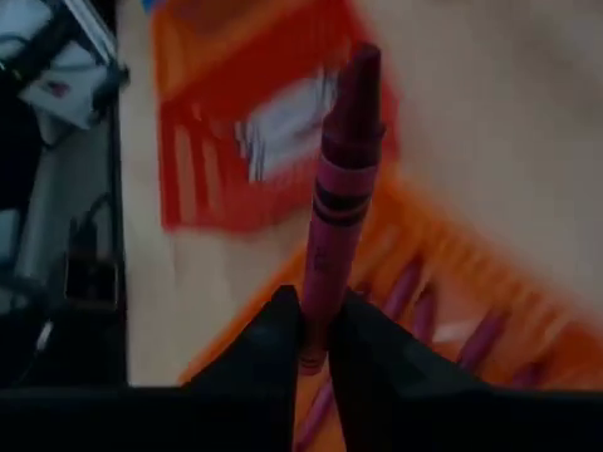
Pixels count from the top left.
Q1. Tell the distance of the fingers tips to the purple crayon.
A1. About 0.052 m

